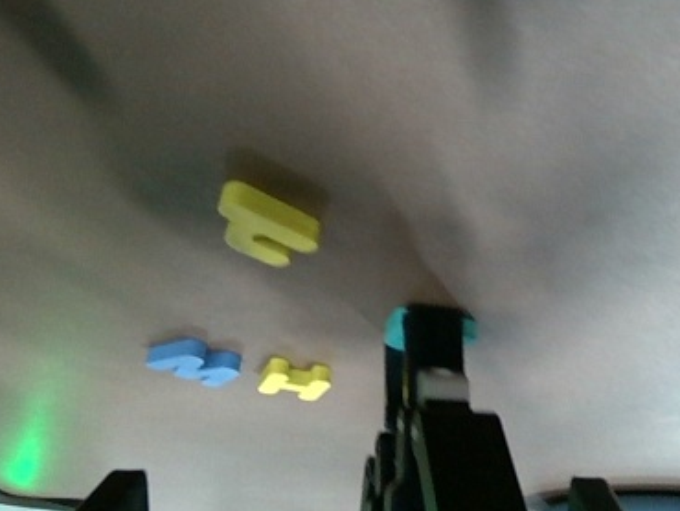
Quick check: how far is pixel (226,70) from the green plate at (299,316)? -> I can't find the green plate in this picture.
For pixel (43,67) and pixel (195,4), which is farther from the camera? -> pixel (43,67)
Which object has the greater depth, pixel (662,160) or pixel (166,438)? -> pixel (166,438)
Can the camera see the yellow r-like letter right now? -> yes
